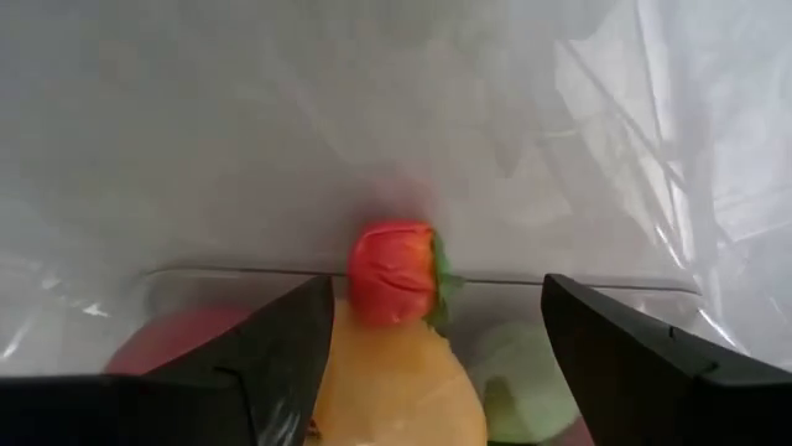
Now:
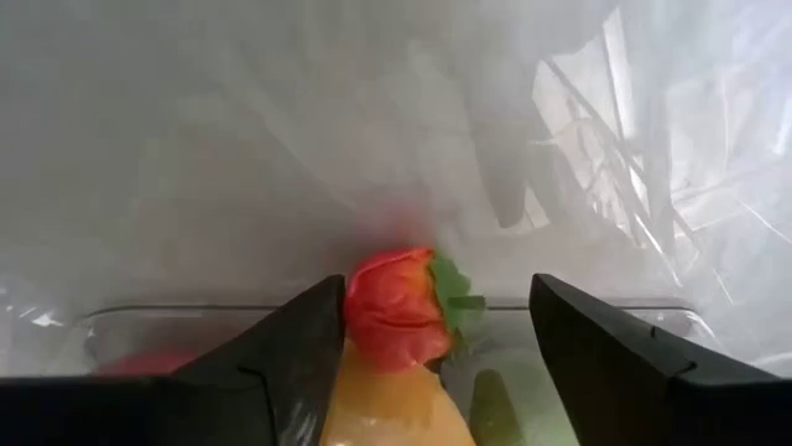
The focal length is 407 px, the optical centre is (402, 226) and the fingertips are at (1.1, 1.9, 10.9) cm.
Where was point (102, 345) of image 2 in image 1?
[160, 299]
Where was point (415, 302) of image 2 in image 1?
[414, 270]
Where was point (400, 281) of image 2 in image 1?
[404, 249]
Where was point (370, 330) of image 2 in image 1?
[374, 286]
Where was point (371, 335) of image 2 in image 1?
[376, 290]
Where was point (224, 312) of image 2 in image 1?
[257, 274]
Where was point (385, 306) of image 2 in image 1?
[389, 268]
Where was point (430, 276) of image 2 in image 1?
[431, 251]
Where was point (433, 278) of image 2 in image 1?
[434, 253]
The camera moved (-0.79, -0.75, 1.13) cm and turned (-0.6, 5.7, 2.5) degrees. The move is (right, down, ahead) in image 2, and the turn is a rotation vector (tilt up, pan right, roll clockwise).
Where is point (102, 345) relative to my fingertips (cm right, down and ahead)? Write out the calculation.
In image 1: (160, 299)
Lens distortion: small
With the camera's turn undone = (160, 299) rotated by (0.6, -5.7, -2.5) degrees = (106, 311)
Disparity in y = 311 - 345 = -34 px
Pixels from centre = 311 - 226 = 85 px
Depth = (focal length · move down - pixels from centre · move ahead) / disparity = (407 · (-0.75) - 85 · 1.13) / (-34) = (-305.25 - 96.05) / (-34) = -401.3 / (-34) = 11.8 cm
Right of the camera ≈ -8.9 cm
Down from the camera ≈ 3.5 cm
Offset = (right, down, depth) - fingertips = (-8.9, 3.5, 11.8) - (1.1, 1.9, 10.9) = (-10.0, 1.6, 0.9) cm
Between the fingers? no
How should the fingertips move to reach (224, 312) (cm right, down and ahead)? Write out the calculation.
In image 1: (257, 274)
Lens distortion: small
With the camera's turn undone = (257, 274) rotated by (0.6, -5.7, -2.5) degrees = (212, 279)
Disparity in y = 279 - 312 = -33 px
Pixels from centre = 279 - 226 = 53 px
Depth = (focal length · move down - pixels from centre · move ahead) / disparity = (407 · (-0.75) - 53 · 1.13) / (-33) = (-305.25 - 59.89) / (-33) = -365.14 / (-33) = 11.1 cm
Right of the camera = (x - centre x) · depth / focal length = (224 - 402) · 11.1 / 407 = -4.9 cm
Down from the camera = (y - centre y) · depth / focal length = (312 - 226) · 11.1 / 407 = 2.3 cm
Offset = (right, down, depth) - fingertips = (-4.9, 2.3, 11.1) - (1.1, 1.9, 10.9) = (-6.0, 0.4, 0.2) cm
Between the fingers? no
